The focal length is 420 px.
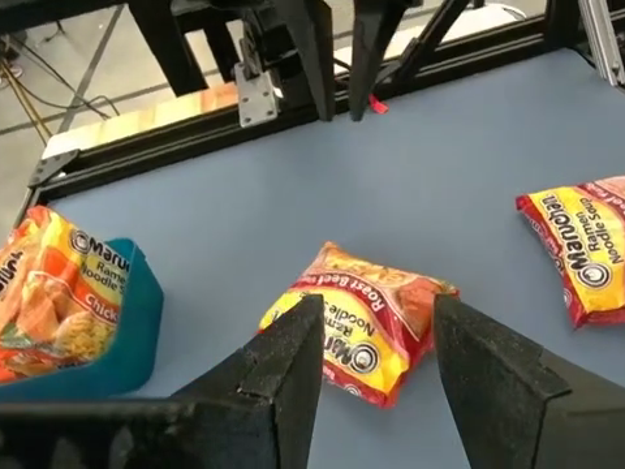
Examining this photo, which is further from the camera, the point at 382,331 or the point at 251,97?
the point at 251,97

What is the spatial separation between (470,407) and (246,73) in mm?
639

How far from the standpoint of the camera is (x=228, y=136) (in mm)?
566

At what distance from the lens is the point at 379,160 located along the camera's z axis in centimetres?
48.1

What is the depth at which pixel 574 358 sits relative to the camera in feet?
0.944

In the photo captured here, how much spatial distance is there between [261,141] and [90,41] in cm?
367.4

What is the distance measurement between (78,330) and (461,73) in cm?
52.0

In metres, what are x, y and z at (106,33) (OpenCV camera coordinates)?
(-1.669, -1.633, 3.533)

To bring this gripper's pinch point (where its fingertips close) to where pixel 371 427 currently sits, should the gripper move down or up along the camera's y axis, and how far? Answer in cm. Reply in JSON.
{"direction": "down", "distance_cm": 11.7}

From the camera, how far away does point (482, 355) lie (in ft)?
0.244

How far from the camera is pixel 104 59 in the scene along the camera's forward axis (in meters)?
3.192

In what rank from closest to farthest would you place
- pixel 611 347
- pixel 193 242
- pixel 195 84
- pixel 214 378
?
pixel 214 378 < pixel 611 347 < pixel 193 242 < pixel 195 84

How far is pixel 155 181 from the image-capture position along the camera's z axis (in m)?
0.559

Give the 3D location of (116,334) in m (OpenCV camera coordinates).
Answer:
(-0.147, 0.075, 0.327)

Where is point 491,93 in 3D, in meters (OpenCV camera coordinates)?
(0.225, -0.178, 0.516)

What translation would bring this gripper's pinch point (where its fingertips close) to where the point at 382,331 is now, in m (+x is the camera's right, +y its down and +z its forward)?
(0.032, 0.048, 0.185)

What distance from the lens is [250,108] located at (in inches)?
22.94

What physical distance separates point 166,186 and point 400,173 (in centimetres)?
29.5

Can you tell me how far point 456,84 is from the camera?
21.50 inches

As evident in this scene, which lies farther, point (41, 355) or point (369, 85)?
point (41, 355)

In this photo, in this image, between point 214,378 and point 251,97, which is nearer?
point 214,378

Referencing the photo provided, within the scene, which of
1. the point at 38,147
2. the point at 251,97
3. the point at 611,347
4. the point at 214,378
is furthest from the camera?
the point at 38,147

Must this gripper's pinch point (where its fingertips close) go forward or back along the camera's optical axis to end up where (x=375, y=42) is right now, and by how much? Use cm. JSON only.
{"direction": "forward", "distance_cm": 11.1}

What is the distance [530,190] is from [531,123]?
0.111 metres

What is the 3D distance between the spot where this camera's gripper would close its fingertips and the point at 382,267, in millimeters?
224

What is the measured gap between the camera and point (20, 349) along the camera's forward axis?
29.0 cm

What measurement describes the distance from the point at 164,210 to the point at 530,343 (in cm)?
49.3
